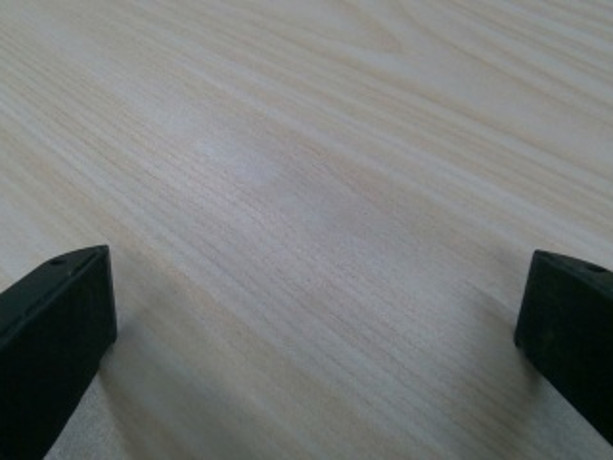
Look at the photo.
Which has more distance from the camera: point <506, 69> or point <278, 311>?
point <506, 69>
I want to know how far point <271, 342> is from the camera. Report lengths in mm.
97
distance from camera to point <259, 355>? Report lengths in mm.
95
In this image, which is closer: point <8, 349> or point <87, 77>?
point <8, 349>
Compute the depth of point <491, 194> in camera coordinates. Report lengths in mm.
120
